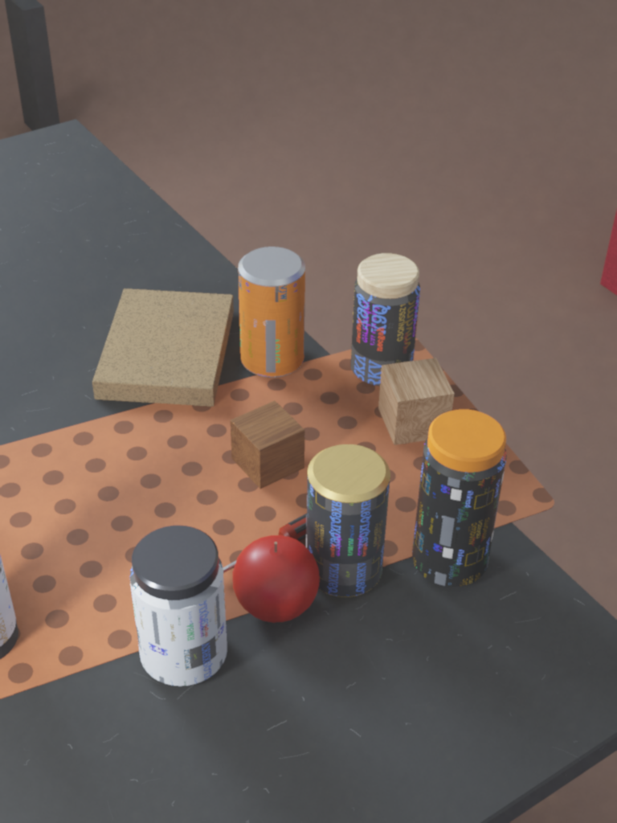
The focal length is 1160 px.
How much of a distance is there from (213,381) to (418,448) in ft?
0.705

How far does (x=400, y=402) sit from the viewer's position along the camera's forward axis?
1084 mm

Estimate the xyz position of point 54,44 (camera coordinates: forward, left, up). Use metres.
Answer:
(3.657, 0.804, 1.160)

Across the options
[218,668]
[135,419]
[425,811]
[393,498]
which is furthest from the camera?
[135,419]

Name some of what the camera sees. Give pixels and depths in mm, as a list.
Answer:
- box (165, 348): 1189 mm

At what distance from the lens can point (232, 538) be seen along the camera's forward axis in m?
1.026

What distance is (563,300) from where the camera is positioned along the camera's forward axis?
2.659 meters

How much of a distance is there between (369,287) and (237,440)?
19.5 centimetres

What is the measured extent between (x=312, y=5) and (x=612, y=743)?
11.335 ft

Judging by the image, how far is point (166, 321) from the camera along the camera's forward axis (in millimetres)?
1223

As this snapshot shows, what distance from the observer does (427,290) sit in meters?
2.682

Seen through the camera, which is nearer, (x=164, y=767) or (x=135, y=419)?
(x=164, y=767)

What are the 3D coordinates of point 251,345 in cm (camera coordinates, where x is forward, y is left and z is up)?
(116.9, 5.7, 6.7)

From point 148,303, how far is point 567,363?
143.8 centimetres

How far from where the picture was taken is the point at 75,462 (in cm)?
109.5

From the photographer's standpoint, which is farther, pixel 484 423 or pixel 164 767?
pixel 484 423

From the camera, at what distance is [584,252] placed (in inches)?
110.66

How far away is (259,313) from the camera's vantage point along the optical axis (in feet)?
3.730
